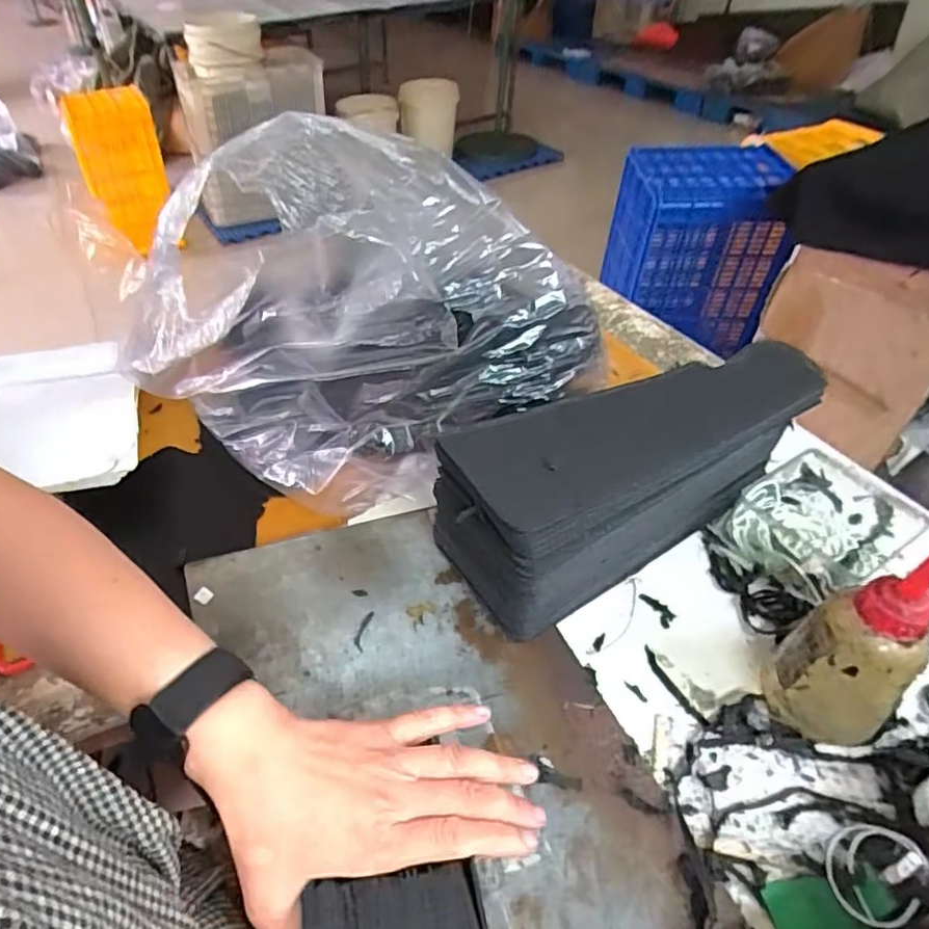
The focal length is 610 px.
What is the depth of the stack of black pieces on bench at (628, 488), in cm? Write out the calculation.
Opposite edges: (455, 570), (799, 350)
True size ≈ 32.0 cm
Size in pixels = √((799 − 455)² + (570 − 350)²) = 408 px
Depth = focal length × true size ÷ size in pixels = 610 × 32.0 ÷ 408 = 47.8 cm
